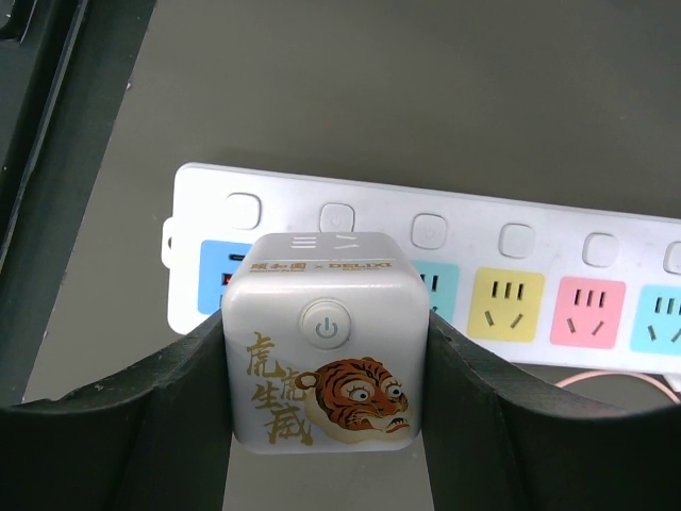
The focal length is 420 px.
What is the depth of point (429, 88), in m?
0.209
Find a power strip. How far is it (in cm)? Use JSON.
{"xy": [547, 284], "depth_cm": 19.7}
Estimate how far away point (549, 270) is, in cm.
19.6
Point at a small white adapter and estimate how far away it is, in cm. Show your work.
Location: (325, 309)
Edges: (227, 345), (425, 339)
Span in pixels = sqrt((425 - 227)**2 + (345 - 339)**2) = 198 px
Actual span ~ 5.4 cm
Distance from the camera = focal length * actual span / span in pixels = 420 * 5.4 / 198 = 11.5 cm
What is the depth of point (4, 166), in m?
0.202
